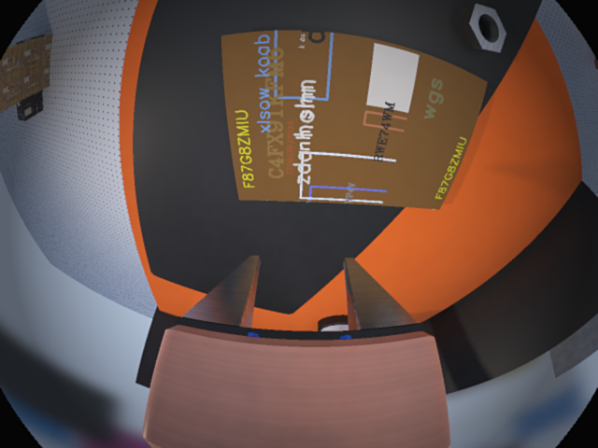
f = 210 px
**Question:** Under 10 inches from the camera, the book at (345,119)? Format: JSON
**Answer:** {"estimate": true}

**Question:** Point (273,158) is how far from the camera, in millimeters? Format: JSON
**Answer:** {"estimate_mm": 165}

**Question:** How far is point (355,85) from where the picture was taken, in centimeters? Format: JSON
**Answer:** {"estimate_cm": 12.2}

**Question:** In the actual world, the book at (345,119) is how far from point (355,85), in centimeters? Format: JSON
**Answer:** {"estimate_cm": 2.7}

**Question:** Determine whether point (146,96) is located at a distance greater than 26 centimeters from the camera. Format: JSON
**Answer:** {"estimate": false}

